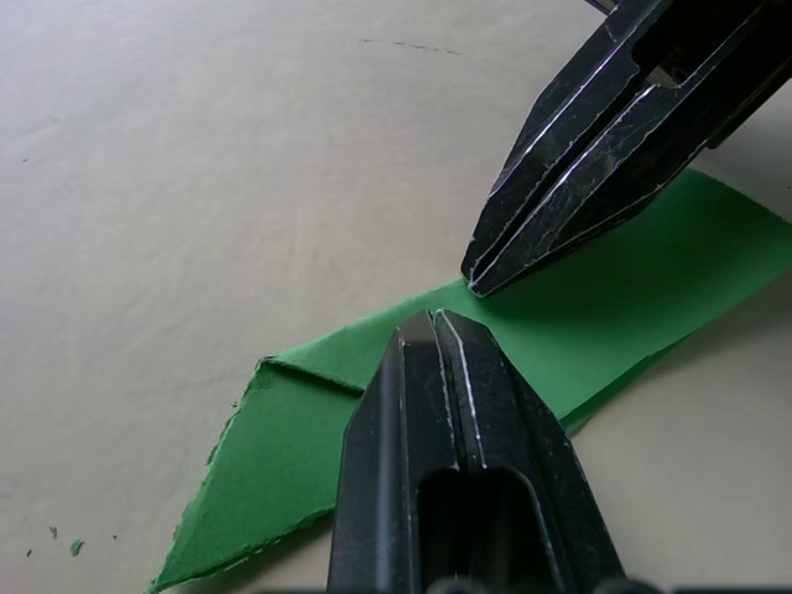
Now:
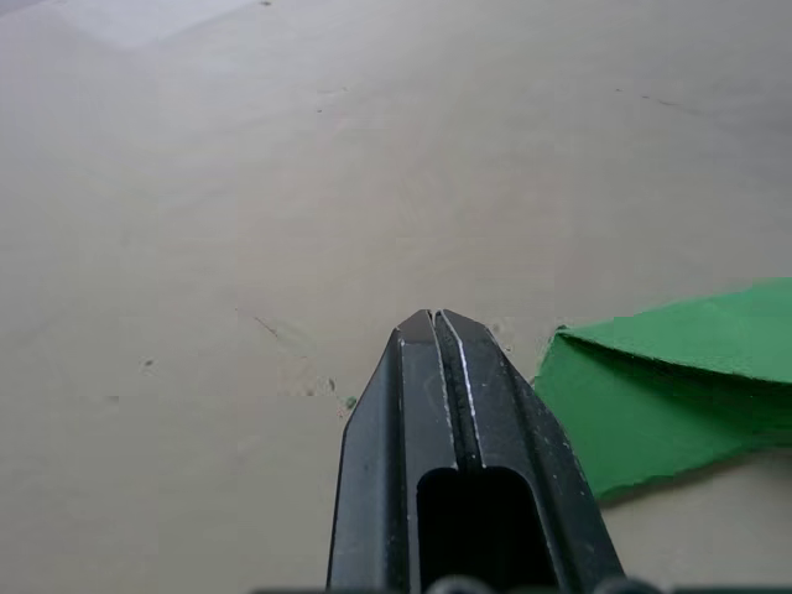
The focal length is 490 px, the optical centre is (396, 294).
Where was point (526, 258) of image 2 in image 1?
[283, 319]
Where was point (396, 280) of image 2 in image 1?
[132, 396]
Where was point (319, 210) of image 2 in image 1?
[28, 325]
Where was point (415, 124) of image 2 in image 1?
[148, 157]
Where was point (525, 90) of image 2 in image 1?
[279, 75]
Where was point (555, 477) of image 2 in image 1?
on the gripper
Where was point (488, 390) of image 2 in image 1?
on the gripper
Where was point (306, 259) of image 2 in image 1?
[18, 400]
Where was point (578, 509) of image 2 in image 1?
on the gripper
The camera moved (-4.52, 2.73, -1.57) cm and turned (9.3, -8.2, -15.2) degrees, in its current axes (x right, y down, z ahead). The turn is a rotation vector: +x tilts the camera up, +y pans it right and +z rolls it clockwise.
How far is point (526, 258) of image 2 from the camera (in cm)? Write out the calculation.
In image 1: (283, 319)
Lens distortion: small
Corrected for the turn = (283, 319) rotated by (-9.3, 8.2, 15.2) degrees = (340, 376)
Disparity in x = 340 - 526 = -186 px
Pixels from centre = 340 - 396 = -56 px
Depth = (focal length * move right - pixels from centre * move ahead) / disparity = (490 * (-4.52) - (-56) * (-1.57)) / (-186) = (-2214.8 - 87.92) / (-186) = -2302.72 / (-186) = 12.4 cm
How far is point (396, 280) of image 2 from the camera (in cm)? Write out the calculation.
In image 1: (132, 396)
Lens distortion: small
Corrected for the turn = (132, 396) rotated by (-9.3, 8.2, 15.2) degrees = (182, 409)
Disparity in x = 182 - 396 = -214 px
Pixels from centre = 182 - 396 = -214 px
Depth = (focal length * move right - pixels from centre * move ahead) / disparity = (490 * (-4.52) - (-214) * (-1.57)) / (-214) = (-2214.8 - 335.98) / (-214) = -2550.78 / (-214) = 11.9 cm
